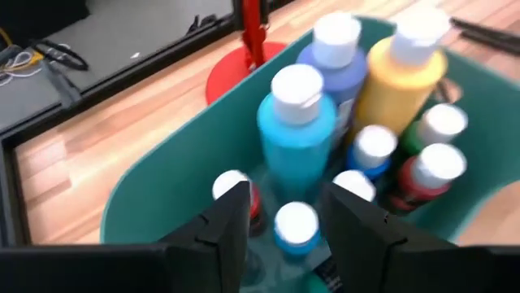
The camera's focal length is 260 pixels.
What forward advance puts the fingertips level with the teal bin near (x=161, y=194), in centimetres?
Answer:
8.7cm
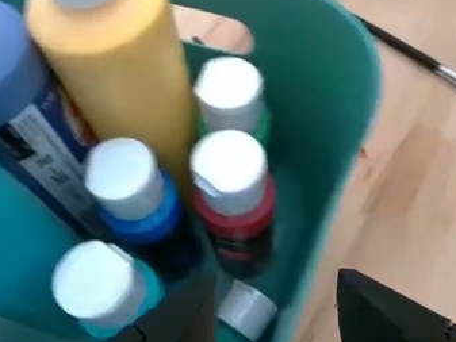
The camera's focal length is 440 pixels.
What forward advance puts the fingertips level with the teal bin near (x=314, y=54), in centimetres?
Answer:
9.8cm
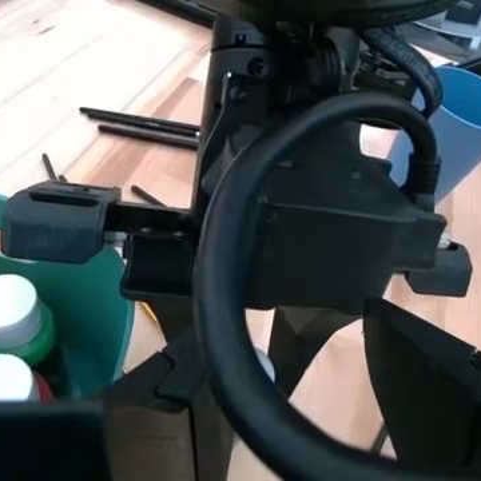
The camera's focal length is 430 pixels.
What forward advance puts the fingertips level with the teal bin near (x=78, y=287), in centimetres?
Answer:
10.1cm
